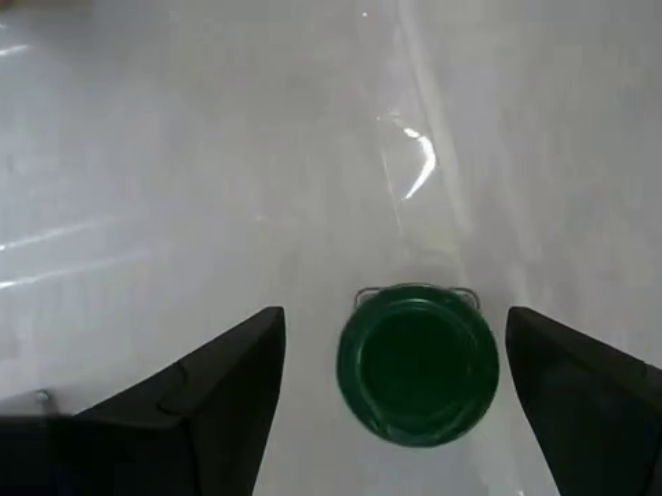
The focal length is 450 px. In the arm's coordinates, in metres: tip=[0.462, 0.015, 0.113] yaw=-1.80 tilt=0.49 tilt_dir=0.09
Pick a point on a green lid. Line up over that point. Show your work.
Green lid: at (417, 365)
Where the gripper would land: (403, 328)
Error right in the image ≈ 0.003 m
Error up in the image ≈ -0.010 m
Image right, in the arm's axes = (cos(yaw), sin(yaw)) = (cos(-1.80), sin(-1.80)) = (-0.227, -0.974)
Image up, in the arm's axes = (-sin(yaw), cos(yaw)) = (0.974, -0.227)
Move = error right × image right + error up × image up = 0.003 × (-0.227, -0.974) + (-0.010) × (0.974, -0.227) = (-0.010, -0.001) m
Goal = tip + move = (0.462, 0.015) + (-0.010, -0.001) = (0.452, 0.014) m
Distance to move = √((-0.010)² + (-0.001)²) = 0.010 m
Lined up to begin with (within 0.02 m)? 0.010 < 0.02, so yes
